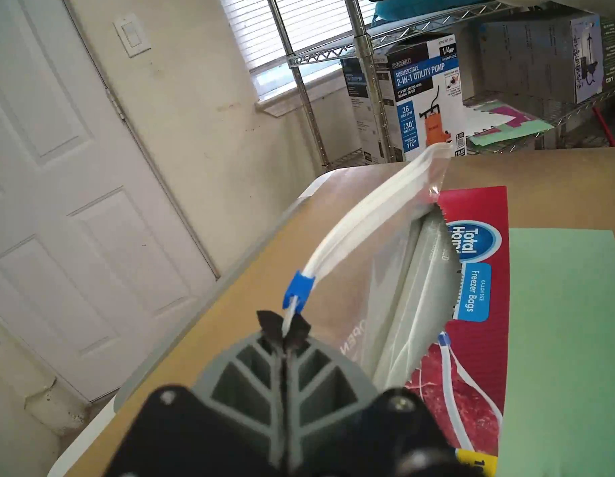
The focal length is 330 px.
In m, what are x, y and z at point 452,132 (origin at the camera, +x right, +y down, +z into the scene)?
(0.385, -0.279, 0.855)

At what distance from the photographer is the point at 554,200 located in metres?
0.351

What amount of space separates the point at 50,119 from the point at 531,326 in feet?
4.049

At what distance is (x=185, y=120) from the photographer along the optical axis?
1.008 meters

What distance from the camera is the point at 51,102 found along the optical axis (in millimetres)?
858

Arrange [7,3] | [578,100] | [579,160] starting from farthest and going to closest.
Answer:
[578,100], [7,3], [579,160]

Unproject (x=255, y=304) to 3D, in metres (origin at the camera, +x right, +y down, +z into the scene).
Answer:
(-0.057, 0.074, 0.362)

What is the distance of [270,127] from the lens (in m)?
1.120

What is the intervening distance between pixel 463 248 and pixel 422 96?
0.658 m

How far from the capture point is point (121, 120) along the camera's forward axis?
3.125 feet

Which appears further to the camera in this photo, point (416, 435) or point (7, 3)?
point (7, 3)

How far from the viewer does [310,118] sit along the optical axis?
1116 mm

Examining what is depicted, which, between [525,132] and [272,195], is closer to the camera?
[525,132]

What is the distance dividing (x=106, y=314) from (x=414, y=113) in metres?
1.272

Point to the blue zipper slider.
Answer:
(298, 288)

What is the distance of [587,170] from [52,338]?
64.26 inches

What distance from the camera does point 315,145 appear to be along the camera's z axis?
120.7cm

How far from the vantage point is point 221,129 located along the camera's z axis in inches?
41.71
